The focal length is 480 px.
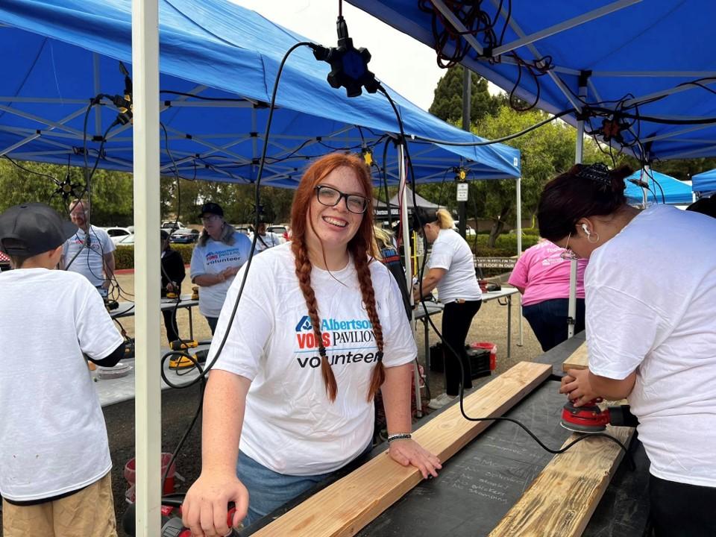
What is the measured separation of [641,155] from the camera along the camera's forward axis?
4.93 meters

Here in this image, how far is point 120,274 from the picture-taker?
675 inches

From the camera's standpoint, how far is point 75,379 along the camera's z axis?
196 centimetres

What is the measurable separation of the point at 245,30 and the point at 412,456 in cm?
319

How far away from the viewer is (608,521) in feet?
4.10

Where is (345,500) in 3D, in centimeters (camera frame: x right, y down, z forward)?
(-3, 59, 122)

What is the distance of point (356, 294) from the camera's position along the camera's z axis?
1.49 metres

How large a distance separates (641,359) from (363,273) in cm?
79

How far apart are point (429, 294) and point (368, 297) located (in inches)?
157

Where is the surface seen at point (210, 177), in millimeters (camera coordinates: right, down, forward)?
(-2891, -1779, 9375)

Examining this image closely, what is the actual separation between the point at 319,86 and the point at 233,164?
590cm

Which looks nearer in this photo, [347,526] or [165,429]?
[347,526]

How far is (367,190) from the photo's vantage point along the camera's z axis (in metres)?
1.48

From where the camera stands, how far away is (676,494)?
123 centimetres

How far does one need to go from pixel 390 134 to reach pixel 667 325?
11.5ft

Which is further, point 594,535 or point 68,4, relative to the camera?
point 68,4

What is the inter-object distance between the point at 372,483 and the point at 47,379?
55.6 inches

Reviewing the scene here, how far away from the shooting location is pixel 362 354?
144 cm

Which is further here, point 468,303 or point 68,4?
point 468,303

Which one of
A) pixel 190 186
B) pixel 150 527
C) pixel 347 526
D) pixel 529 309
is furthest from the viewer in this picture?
pixel 190 186

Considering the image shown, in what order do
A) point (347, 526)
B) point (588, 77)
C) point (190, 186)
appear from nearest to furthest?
point (347, 526), point (588, 77), point (190, 186)

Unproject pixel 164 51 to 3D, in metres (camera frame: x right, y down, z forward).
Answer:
(-0.90, -1.02, 2.23)

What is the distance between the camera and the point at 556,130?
18.6m
